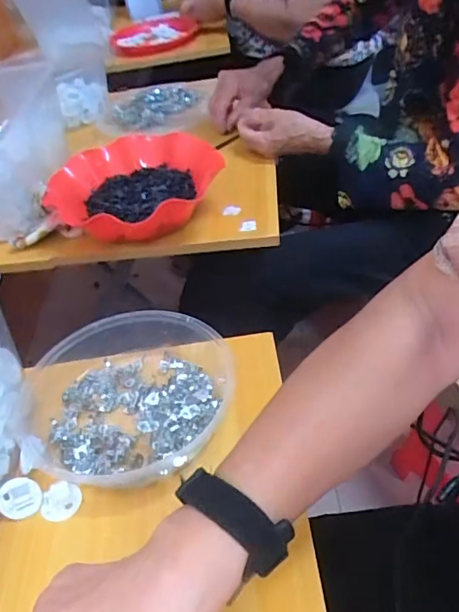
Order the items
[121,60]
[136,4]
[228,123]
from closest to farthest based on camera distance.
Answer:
[228,123] → [121,60] → [136,4]

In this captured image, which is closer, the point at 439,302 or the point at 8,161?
the point at 439,302

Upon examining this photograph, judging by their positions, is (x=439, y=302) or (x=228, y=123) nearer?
(x=439, y=302)

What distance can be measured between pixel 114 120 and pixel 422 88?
54.9 cm

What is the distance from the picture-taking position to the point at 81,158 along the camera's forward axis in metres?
0.753

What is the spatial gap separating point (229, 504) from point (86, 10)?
4.828 feet

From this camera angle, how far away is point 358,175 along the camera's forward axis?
75.2 cm

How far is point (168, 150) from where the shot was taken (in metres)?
0.762

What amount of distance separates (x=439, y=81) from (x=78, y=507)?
64.0 centimetres

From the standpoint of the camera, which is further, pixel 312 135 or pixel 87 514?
pixel 312 135

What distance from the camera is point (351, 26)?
941 mm

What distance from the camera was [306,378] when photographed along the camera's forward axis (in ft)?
0.989

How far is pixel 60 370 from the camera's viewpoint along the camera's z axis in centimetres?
51.0

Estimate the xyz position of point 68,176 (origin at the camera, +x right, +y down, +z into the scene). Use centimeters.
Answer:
(-22.0, -17.6, 72.8)

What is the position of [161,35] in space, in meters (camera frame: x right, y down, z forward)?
(-0.173, -0.687, 1.391)

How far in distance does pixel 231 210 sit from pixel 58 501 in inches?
17.38

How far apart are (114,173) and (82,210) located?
10.0cm

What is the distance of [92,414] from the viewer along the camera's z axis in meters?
0.471

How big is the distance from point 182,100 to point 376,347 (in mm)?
831

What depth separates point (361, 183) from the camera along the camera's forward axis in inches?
29.78

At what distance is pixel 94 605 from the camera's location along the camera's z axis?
0.238 metres

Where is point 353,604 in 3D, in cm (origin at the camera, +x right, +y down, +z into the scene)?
(11.6, 27.9, 46.2)

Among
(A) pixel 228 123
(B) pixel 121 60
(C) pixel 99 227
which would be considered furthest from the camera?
(B) pixel 121 60
